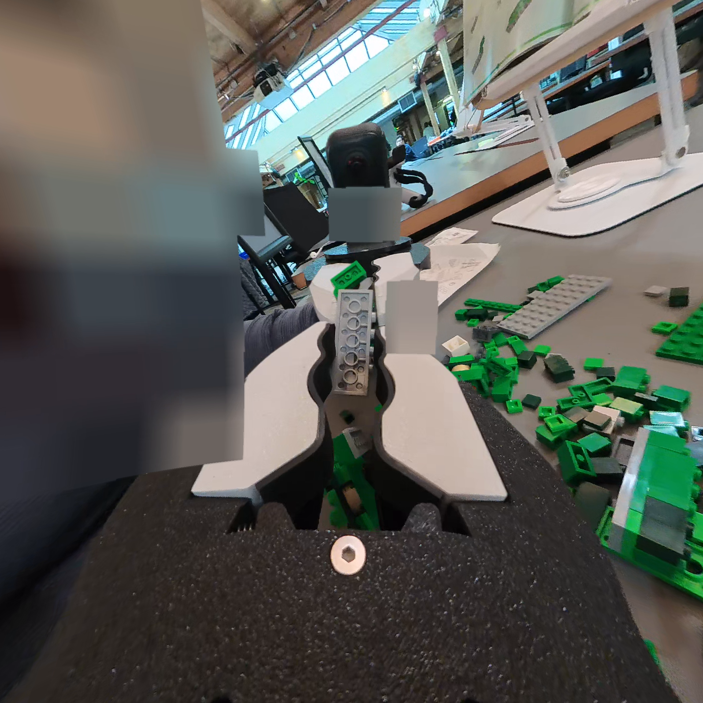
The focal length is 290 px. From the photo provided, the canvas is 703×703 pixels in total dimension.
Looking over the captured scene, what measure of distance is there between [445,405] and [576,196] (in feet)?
1.414

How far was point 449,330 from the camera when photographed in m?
0.283

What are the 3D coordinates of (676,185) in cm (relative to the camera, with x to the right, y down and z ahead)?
(32.2, -16.5, 29.2)

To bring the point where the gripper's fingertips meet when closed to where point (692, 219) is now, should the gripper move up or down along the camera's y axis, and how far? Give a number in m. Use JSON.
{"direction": "up", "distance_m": 0.099}

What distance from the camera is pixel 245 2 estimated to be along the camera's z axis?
3905 millimetres

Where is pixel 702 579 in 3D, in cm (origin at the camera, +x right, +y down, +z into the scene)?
(11.0, 7.2, 9.3)

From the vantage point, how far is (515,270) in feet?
1.041

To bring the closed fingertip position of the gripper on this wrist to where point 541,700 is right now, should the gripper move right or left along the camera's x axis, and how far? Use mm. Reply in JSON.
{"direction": "right", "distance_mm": 23}

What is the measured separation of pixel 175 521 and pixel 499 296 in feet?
1.008

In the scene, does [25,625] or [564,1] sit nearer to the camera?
[25,625]

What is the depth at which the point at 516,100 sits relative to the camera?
341.1cm

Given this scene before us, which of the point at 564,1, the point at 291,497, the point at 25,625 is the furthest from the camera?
the point at 564,1

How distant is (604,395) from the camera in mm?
156

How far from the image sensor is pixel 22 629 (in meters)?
0.231

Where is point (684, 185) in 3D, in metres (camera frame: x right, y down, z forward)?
(0.320, -0.159, 0.283)

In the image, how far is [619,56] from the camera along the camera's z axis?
263.1 cm

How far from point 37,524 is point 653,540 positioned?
0.378 meters

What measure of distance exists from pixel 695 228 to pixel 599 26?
0.194 metres

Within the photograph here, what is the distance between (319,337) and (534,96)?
19.31 inches

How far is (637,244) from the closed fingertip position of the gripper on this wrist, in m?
0.281

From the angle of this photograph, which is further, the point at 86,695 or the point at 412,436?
the point at 412,436

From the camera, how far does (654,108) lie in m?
0.465

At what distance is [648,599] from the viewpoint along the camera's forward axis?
0.321 ft

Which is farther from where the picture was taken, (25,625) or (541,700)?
(25,625)

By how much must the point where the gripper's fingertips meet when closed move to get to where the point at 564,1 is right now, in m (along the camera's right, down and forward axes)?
(0.202, -0.322, 0.136)

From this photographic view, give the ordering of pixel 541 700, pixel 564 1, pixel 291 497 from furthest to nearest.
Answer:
pixel 564 1
pixel 291 497
pixel 541 700
